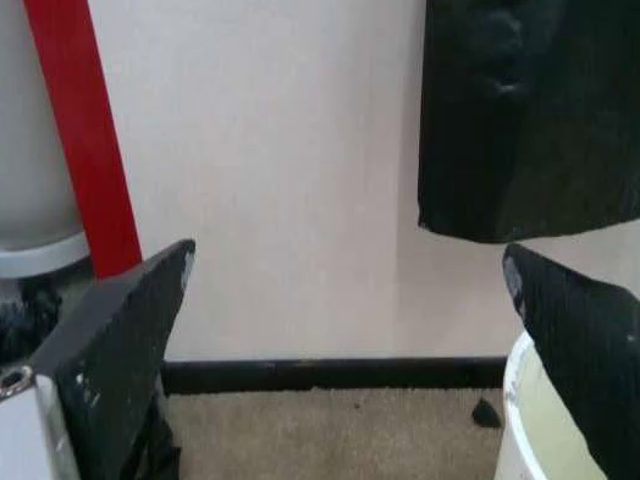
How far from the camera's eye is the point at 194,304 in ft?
2.107

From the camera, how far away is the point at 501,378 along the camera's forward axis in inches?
27.76

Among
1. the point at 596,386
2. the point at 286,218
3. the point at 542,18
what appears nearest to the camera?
the point at 596,386

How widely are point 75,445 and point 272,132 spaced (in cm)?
47.9

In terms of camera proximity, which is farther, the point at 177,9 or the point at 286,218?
the point at 286,218

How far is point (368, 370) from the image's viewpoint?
2.292 ft

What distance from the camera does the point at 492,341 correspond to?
0.681 meters

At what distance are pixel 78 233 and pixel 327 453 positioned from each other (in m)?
0.659

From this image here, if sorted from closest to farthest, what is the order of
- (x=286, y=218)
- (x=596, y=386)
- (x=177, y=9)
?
(x=596, y=386), (x=177, y=9), (x=286, y=218)

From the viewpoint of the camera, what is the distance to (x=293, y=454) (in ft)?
2.059

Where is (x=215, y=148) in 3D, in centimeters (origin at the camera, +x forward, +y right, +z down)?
(53.9, -14.2, -9.3)

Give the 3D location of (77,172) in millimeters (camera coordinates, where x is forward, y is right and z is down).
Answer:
(688, -426, -88)

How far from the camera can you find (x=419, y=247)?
60.6cm

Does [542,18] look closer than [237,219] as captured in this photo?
Yes

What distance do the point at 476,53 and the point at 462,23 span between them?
0.025m

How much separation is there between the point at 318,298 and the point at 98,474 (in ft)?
1.861

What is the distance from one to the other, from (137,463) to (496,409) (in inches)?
23.03

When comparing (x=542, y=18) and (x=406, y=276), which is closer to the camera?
(x=542, y=18)

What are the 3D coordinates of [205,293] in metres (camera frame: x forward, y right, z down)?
(0.634, -0.184, 0.065)

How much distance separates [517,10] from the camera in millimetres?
365

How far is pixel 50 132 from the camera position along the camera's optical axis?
73.7 centimetres

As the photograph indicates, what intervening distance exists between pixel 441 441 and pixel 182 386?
453mm

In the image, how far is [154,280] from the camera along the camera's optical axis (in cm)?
10.1
